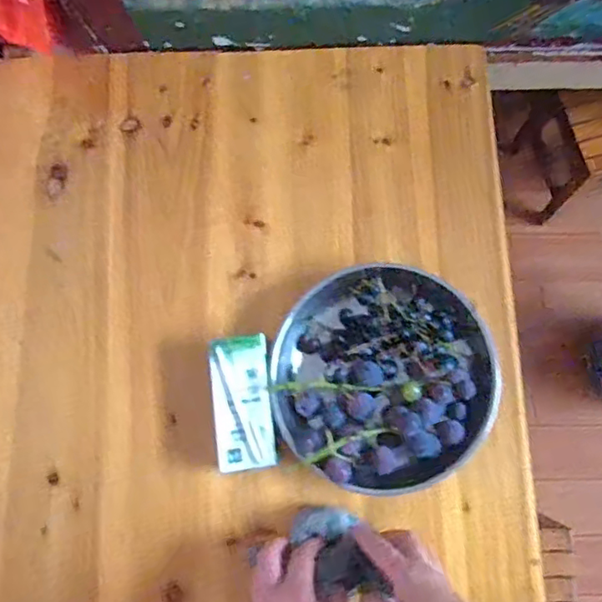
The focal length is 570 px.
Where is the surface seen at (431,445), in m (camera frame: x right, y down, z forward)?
(0.132, 0.142, 0.560)

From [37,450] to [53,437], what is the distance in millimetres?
20

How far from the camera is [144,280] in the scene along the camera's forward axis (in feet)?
2.161

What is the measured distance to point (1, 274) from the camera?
68.1cm

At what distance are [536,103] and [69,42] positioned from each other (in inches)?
31.17

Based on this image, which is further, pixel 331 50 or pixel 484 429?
pixel 331 50

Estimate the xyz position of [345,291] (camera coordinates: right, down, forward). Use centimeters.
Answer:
(5.0, -1.1, 60.8)

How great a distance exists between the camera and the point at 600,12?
62.5 cm

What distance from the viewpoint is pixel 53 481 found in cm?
62.2

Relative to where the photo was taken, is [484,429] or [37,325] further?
[37,325]

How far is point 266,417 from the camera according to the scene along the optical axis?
0.579 metres

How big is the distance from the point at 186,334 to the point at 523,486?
388 mm

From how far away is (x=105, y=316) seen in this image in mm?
655

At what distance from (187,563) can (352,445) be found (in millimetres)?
205

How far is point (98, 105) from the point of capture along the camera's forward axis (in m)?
0.709

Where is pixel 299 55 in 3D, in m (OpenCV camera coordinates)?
(0.001, -0.303, 0.697)

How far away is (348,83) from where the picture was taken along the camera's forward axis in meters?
0.681

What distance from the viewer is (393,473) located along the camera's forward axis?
564 mm

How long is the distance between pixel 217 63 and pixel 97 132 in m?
0.164

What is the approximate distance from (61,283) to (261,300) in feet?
0.734

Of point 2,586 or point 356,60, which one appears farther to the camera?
point 356,60
